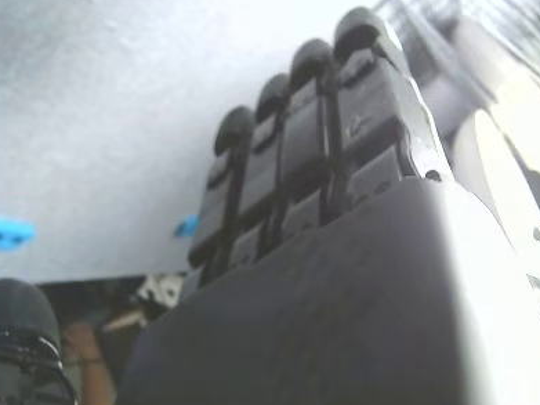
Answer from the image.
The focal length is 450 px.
Query: The surface at (155, 102): more than 200 millimeters from the lens or not?
[A] Yes [B] No
Result: [A]
Query: camera-to-surface at (151, 144) minus camera-to-surface at (116, 105)?
[A] 36 millimeters [B] 62 millimeters
Result: [B]
Query: From this vantage point, how far off is the surface at (249, 69)?
[A] 617 millimeters [B] 172 millimeters [C] 326 millimeters [D] 91 millimeters
Result: [C]
Query: How far do you reckon the surface at (116, 105) is from the surface at (155, 102)?
[A] 14 millimeters [B] 29 millimeters
Result: [B]
Query: Tell me the distance from the camera to the surface at (216, 58).
[A] 150 millimeters [B] 574 millimeters [C] 293 millimeters
Result: [C]
Query: the surface at (148, 202) or the surface at (310, 25) nearer to camera
[A] the surface at (310, 25) [B] the surface at (148, 202)
Result: [A]
